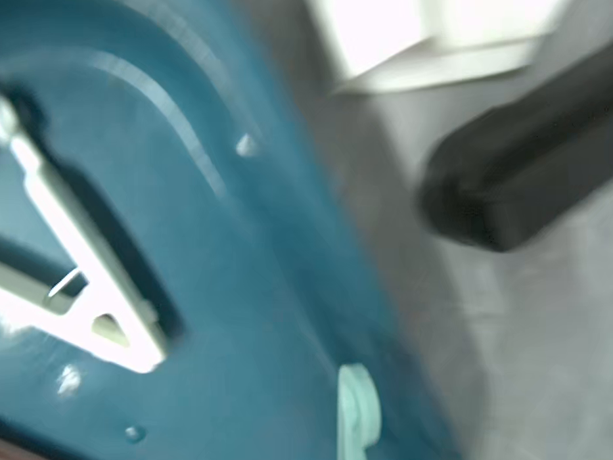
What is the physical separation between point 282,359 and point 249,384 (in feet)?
0.05

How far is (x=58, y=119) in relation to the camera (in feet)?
0.42

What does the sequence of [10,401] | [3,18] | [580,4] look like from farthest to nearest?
[580,4] → [10,401] → [3,18]

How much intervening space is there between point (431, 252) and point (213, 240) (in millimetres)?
84

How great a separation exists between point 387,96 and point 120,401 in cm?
13.1

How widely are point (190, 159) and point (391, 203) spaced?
0.07 meters

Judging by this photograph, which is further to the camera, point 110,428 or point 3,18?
point 110,428

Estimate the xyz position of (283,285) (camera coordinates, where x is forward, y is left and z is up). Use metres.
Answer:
(0.154, 0.007, -0.018)

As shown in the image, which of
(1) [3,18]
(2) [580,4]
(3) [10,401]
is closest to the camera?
(1) [3,18]

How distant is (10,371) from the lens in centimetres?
13.9

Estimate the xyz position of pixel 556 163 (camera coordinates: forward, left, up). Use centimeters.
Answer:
(13.6, -8.1, 2.0)

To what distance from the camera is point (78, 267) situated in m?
0.14

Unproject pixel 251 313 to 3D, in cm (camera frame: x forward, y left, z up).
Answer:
(15.4, 1.8, -2.7)

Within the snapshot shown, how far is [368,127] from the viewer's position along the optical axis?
15.6 cm

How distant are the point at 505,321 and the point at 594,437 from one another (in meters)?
0.10

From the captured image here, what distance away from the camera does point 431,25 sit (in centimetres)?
14.4

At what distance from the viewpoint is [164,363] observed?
0.15 m

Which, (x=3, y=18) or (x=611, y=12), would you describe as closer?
(x=3, y=18)

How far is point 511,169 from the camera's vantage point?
5.33 inches

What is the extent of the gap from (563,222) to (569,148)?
6.4 cm

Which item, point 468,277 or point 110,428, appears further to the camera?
point 468,277

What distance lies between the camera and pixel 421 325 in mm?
178

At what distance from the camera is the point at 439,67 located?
0.16m
